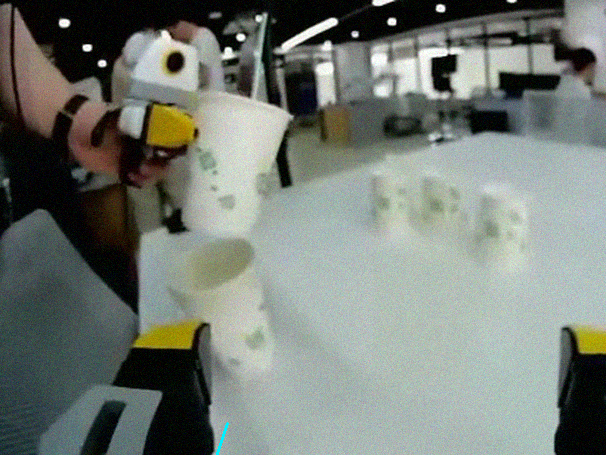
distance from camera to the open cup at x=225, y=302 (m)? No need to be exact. The open cup at x=225, y=302 sits about 0.2 metres away.
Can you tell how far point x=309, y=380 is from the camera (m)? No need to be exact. 0.2 metres.
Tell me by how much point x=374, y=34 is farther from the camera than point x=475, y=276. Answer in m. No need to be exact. I'd say 4.6 metres.
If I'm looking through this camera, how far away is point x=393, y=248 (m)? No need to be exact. It's 0.4 metres away.
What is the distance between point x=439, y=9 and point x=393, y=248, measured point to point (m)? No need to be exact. Looks like 5.8 metres.
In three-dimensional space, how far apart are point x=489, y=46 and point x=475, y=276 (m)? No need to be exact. 5.8 metres
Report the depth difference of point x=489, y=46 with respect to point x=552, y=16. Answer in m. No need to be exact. Point x=489, y=46 sits 1.1 metres further back.
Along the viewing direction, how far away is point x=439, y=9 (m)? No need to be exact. It's 4.2 metres away.
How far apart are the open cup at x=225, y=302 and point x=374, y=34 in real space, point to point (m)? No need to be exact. roughly 6.1 metres
